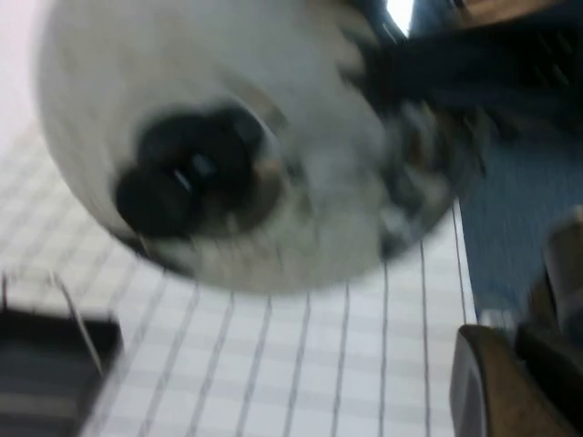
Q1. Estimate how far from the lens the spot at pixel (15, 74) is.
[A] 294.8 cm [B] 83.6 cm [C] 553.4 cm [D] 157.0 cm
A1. [B] 83.6 cm

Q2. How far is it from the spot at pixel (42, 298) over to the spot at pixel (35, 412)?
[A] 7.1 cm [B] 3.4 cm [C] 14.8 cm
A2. [C] 14.8 cm

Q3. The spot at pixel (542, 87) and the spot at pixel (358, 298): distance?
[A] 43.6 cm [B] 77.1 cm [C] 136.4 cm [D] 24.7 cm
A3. [A] 43.6 cm

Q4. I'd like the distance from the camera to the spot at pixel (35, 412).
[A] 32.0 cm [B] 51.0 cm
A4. [B] 51.0 cm

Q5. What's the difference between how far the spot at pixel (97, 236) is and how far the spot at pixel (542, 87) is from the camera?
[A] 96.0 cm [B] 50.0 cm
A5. [B] 50.0 cm

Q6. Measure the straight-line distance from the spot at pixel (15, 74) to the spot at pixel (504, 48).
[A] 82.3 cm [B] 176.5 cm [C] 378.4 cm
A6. [A] 82.3 cm

